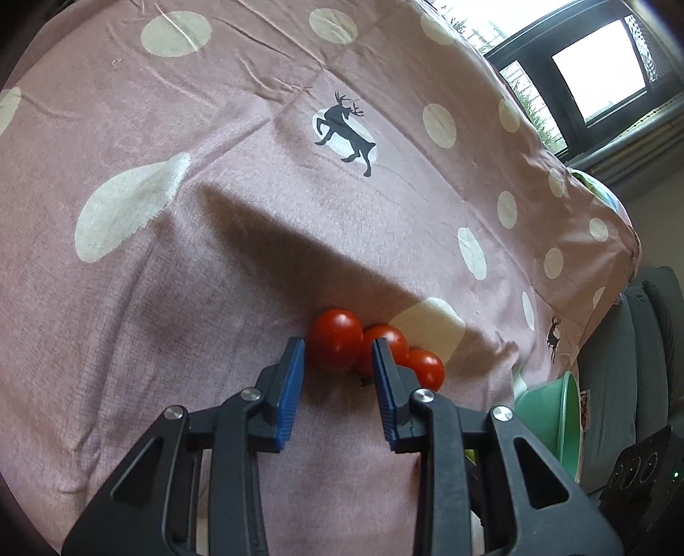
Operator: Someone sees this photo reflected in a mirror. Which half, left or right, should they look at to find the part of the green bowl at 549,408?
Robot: Left
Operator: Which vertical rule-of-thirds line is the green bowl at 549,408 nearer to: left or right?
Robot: Right
